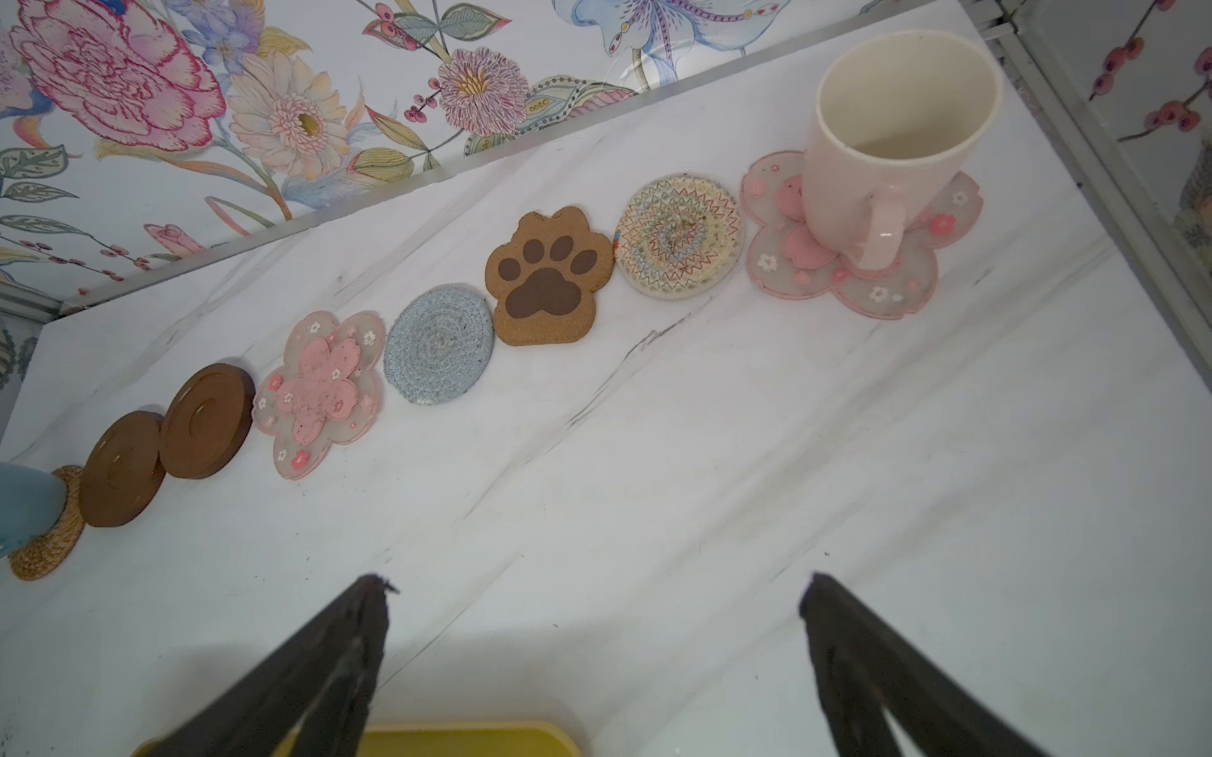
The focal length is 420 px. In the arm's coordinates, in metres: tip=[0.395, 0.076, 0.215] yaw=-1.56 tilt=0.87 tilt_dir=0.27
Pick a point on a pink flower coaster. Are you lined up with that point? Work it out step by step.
Pink flower coaster: pixel (317, 400)
Spot straight below the gripper: (675, 555)
Gap right in the picture ≈ -0.324 m
Gap up in the picture ≈ 0.123 m
Picture right, in the arm's axes = (cos(yaw), sin(yaw)) = (cos(-1.56), sin(-1.56)) = (0.011, -1.000)
Picture up, in the arm's axes = (-sin(yaw), cos(yaw)) = (1.000, 0.011)
Move = gap right · picture right + gap up · picture up = -0.324 · (0.011, -1.000) + 0.123 · (1.000, 0.011) = (0.119, 0.325) m
Target = tip + move = (0.395, 0.076) + (0.119, 0.325) = (0.514, 0.401) m
Length of the move = √(0.119² + 0.325²) = 0.346 m
Lined up (within 0.02 m)? 0.346 ≥ 0.02, so no
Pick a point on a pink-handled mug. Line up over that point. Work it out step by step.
Pink-handled mug: pixel (911, 90)
Spot straight below the gripper: (675, 555)
Gap right in the picture ≈ 0.159 m
Gap up in the picture ≈ 0.232 m
Picture right, in the arm's axes = (cos(yaw), sin(yaw)) = (cos(-1.56), sin(-1.56)) = (0.011, -1.000)
Picture up, in the arm's axes = (-sin(yaw), cos(yaw)) = (1.000, 0.011)
Move = gap right · picture right + gap up · picture up = 0.159 · (0.011, -1.000) + 0.232 · (1.000, 0.011) = (0.234, -0.156) m
Target = tip + move = (0.395, 0.076) + (0.234, -0.156) = (0.629, -0.080) m
Length of the move = √(0.234² + (-0.156)²) = 0.281 m
Lined up before the move (within 0.02 m)? 0.281 ≥ 0.02, so no
